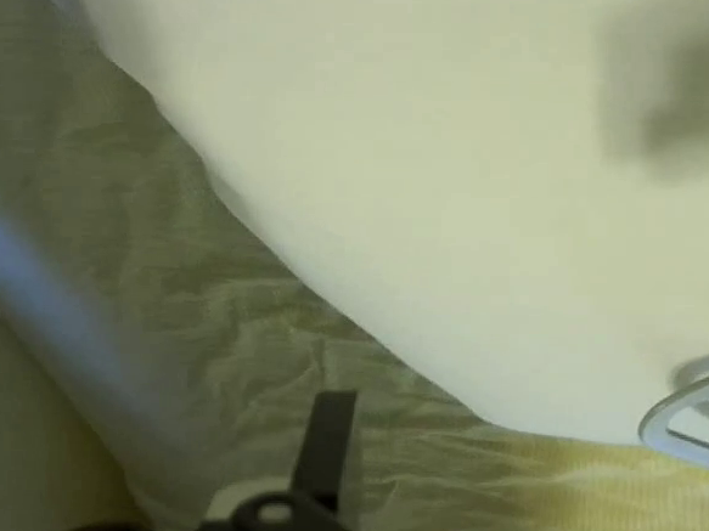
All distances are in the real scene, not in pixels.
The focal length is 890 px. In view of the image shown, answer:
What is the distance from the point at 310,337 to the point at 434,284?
0.564 meters

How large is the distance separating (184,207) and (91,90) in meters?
0.129

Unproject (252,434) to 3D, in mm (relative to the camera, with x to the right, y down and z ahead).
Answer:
(-130, 219, 1161)

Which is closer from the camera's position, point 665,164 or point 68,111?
point 665,164

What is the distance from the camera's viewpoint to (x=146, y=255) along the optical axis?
0.958 meters

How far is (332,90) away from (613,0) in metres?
0.098

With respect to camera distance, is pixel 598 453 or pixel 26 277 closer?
pixel 598 453

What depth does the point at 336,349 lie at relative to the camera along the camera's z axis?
0.890 meters

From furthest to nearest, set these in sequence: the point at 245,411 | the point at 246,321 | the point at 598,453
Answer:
1. the point at 245,411
2. the point at 246,321
3. the point at 598,453

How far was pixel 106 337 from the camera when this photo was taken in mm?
1170

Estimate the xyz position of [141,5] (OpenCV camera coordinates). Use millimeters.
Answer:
(-73, -90, 324)

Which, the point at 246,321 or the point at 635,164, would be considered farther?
the point at 246,321

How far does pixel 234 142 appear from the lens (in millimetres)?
336

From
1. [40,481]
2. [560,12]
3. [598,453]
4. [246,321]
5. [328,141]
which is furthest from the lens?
[40,481]

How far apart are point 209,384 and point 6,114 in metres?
0.394

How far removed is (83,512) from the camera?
4.921 feet

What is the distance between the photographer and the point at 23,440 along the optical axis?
1.379 metres

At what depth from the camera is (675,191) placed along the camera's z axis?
261 mm

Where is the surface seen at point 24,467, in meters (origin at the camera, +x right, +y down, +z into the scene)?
(-0.493, 0.306, 1.383)

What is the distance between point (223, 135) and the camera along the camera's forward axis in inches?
13.26

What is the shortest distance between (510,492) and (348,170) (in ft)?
2.133

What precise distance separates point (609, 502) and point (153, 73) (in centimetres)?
61.0

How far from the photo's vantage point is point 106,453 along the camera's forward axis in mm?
1534
